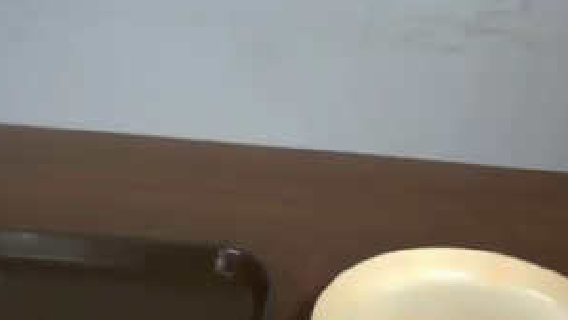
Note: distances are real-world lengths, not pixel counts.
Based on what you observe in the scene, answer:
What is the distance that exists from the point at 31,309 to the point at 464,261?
0.275 metres

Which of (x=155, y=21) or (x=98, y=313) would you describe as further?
(x=155, y=21)

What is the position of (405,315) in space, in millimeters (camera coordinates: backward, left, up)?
(-365, -74, -94)

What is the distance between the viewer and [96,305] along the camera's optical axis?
38.5 cm

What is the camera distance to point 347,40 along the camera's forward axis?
0.578m

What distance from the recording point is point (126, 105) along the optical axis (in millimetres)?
629

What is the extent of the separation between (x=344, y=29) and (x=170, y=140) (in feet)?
0.665

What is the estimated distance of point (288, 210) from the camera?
50.7 centimetres

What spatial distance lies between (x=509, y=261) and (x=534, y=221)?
12.8 centimetres

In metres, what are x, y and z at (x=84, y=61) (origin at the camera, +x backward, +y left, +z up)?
(-0.616, 0.190, 0.093)

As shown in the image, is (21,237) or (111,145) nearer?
(21,237)

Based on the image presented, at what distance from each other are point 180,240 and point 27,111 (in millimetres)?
280

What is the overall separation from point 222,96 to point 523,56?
285mm

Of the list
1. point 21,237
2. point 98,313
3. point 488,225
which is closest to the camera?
point 98,313

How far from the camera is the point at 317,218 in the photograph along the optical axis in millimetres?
499

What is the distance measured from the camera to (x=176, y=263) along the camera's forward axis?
0.422 meters

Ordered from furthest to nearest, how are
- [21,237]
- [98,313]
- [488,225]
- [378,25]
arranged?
[378,25] → [488,225] → [21,237] → [98,313]

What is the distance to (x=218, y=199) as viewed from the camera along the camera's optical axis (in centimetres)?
52.3

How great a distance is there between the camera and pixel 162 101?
62.3 cm

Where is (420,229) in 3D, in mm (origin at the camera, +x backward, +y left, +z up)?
(-489, -110, -56)

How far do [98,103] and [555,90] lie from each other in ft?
1.452

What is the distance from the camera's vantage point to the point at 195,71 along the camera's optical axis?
0.607 metres

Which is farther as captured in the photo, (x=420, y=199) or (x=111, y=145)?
(x=111, y=145)
